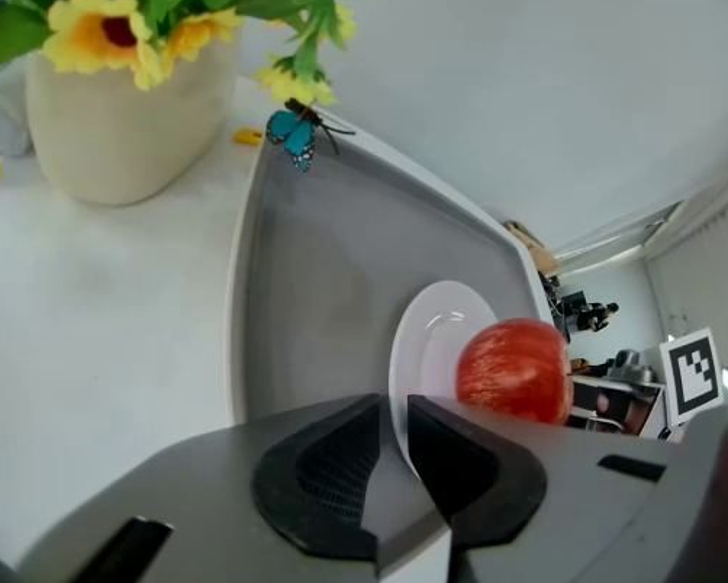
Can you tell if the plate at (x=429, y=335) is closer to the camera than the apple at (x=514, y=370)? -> no
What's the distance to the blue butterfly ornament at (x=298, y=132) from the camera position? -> 8.4 cm from the camera.
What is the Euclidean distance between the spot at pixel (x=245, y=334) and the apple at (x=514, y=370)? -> 13.5 cm
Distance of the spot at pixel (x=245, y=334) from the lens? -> Roughly 8.7 cm from the viewpoint.
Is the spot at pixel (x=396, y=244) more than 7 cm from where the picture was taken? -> yes
